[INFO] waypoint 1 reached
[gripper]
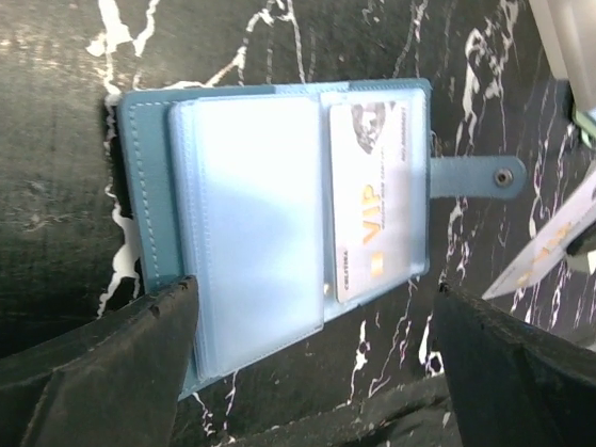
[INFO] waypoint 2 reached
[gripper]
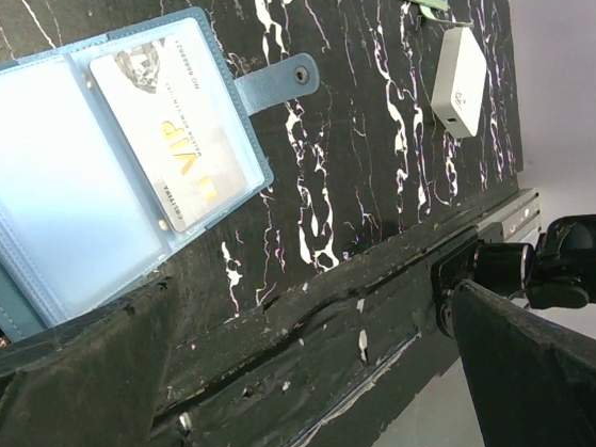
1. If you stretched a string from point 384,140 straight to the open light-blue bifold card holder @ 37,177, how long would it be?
It's about 27.9 cm.
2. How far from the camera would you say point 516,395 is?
About 9.9 cm.
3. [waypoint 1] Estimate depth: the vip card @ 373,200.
Approximately 21.0 cm.
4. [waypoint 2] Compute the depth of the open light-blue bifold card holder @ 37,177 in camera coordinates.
Somewhere near 18.4 cm.
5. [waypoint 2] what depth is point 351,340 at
Somewhere near 35.9 cm.
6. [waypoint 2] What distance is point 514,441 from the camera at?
9.9 cm from the camera.
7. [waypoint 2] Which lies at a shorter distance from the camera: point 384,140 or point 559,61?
Point 384,140 is closer to the camera.
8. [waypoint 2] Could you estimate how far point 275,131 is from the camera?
Its depth is about 29.7 cm.
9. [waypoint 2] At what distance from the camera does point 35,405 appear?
It's about 7.7 cm away.
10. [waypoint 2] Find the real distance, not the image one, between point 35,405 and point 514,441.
9.7 cm or so.
